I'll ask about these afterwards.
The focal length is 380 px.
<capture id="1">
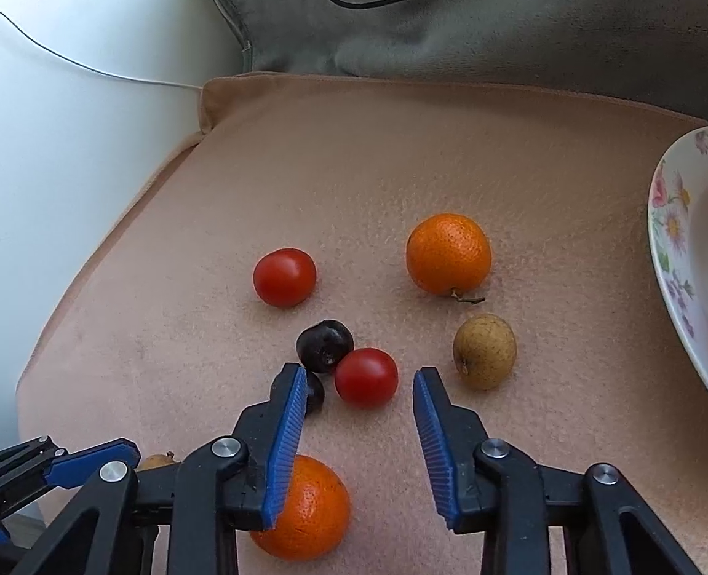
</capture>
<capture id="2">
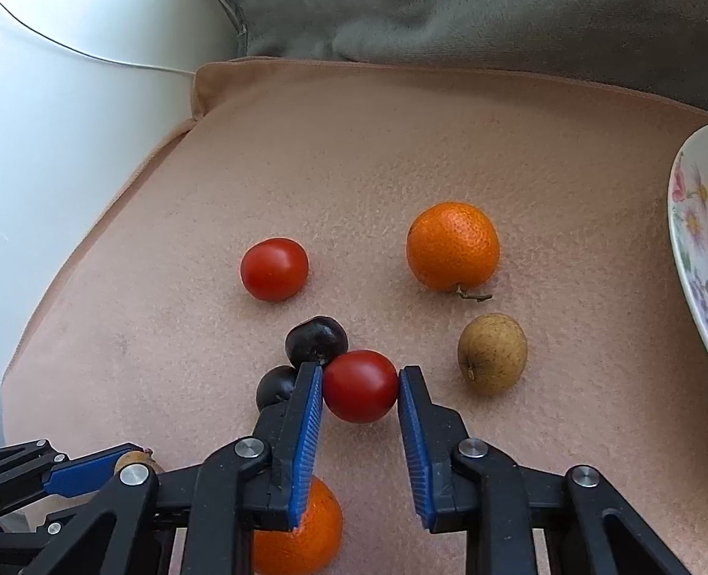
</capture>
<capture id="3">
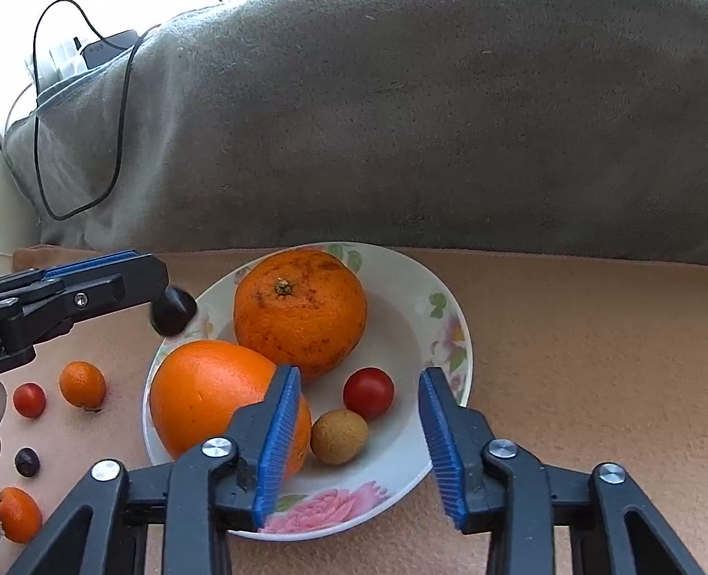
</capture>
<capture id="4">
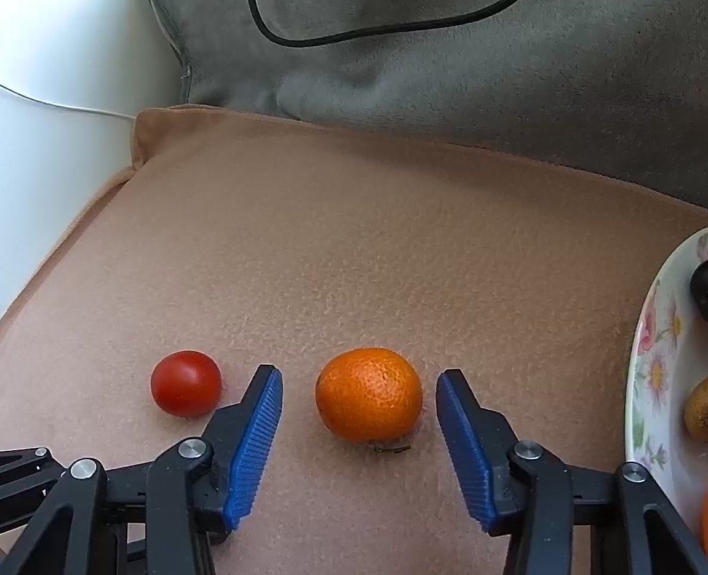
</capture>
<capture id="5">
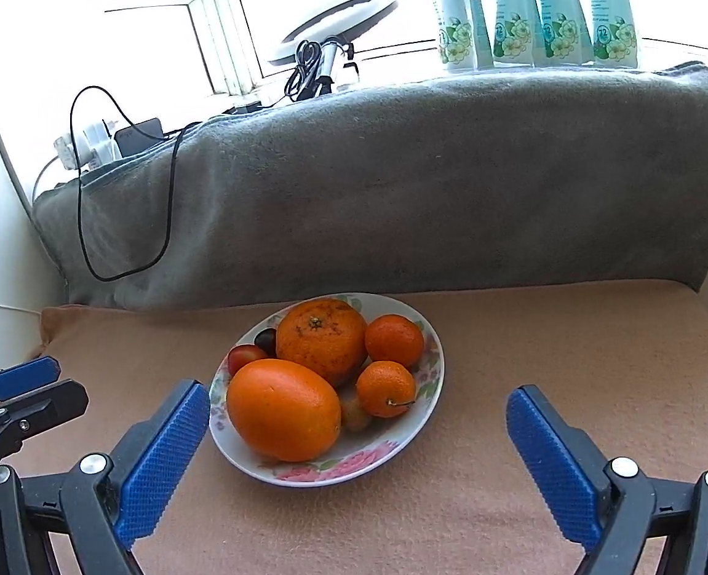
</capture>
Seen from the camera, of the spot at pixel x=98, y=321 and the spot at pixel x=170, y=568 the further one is the spot at pixel x=98, y=321.
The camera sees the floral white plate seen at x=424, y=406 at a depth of 8.9 inches.
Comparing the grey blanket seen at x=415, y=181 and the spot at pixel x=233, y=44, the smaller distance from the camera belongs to the grey blanket seen at x=415, y=181.
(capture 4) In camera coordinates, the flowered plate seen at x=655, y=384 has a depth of 3.7 inches.
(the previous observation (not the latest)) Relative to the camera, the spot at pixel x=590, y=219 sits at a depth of 6.2 inches.
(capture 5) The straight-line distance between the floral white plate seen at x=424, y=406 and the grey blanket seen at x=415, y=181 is 6.2 inches.
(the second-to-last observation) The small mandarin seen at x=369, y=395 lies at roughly 4.5 inches from the camera.
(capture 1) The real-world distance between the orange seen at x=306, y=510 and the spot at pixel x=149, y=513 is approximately 2.3 inches.
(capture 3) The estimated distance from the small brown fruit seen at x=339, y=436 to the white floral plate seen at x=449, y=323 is 3.0 inches.
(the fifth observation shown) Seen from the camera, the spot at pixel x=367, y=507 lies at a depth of 8.1 inches.
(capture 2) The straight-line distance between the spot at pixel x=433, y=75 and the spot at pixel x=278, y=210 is 5.9 inches.
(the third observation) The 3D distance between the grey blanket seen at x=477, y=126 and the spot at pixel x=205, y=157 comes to 6.4 inches.
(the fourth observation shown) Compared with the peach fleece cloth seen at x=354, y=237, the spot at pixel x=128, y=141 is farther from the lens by 4.6 inches.
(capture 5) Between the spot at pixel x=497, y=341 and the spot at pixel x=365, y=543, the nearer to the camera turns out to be the spot at pixel x=365, y=543.
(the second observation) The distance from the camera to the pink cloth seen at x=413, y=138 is 8.3 inches.
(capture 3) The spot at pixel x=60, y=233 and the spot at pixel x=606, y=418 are 23.3 inches apart.
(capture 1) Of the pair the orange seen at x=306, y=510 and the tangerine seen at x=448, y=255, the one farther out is the tangerine.
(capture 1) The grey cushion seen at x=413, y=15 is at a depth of 8.3 inches.
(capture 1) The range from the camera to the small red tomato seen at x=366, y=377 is 5.6 inches.
